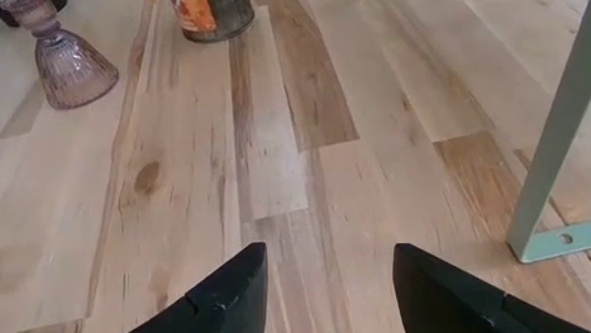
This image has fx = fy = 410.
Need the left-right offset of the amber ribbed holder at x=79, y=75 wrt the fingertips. left: 8.2 in
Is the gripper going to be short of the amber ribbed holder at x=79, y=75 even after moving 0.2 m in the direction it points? yes
